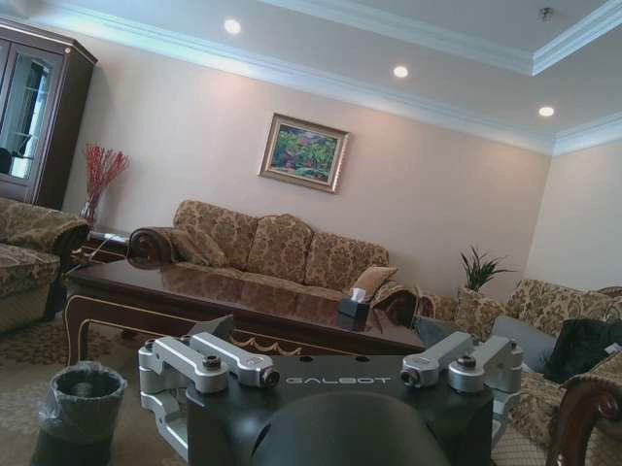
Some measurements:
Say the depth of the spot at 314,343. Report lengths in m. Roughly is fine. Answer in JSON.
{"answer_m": 1.76}
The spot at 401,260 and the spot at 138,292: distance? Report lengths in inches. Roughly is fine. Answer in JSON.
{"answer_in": 114}
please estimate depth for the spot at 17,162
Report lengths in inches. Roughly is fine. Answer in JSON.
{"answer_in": 132}
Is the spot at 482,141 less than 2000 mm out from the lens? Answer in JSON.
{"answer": false}
